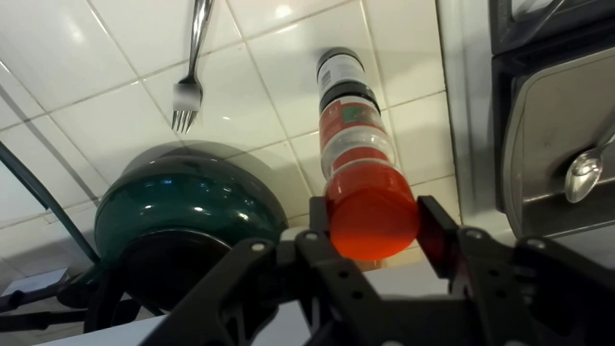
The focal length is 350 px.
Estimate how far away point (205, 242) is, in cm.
34.5
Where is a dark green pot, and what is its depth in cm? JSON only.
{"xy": [188, 192], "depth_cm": 34.1}
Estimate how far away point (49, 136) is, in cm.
37.6
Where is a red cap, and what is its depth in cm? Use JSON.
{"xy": [372, 212], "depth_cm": 15.3}
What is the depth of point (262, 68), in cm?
33.6
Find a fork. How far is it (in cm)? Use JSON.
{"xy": [194, 53], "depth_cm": 31.6}
